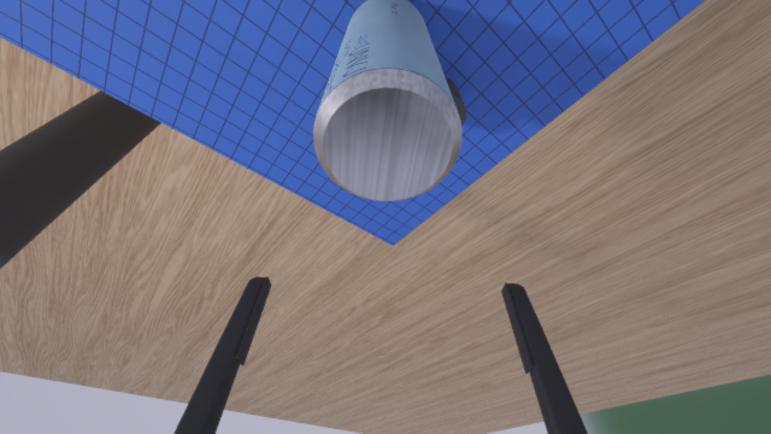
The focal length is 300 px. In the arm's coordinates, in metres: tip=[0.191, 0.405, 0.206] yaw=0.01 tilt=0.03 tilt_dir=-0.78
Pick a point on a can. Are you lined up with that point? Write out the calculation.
Can: pixel (387, 107)
Going straight down, the gripper lands at: (386, 115)
Error right in the picture ~ 0.000 m
Error up in the picture ~ 0.067 m
Picture right, in the arm's axes = (cos(yaw), sin(yaw)) = (cos(0.01), sin(0.01)) = (1.000, 0.010)
Picture up, in the arm's axes = (-sin(yaw), cos(yaw)) = (-0.010, 1.000)
Move = error right * picture right + error up * picture up = 0.000 * (1.000, 0.010) + 0.067 * (-0.010, 1.000) = (-0.001, 0.067) m
Target = tip + move = (0.191, 0.405) + (-0.001, 0.067) = (0.190, 0.472) m
Length of the move = sqrt((-0.001)**2 + 0.067**2) = 0.067 m
Lined up (within 0.02 m)? 0.067 >= 0.02, so no
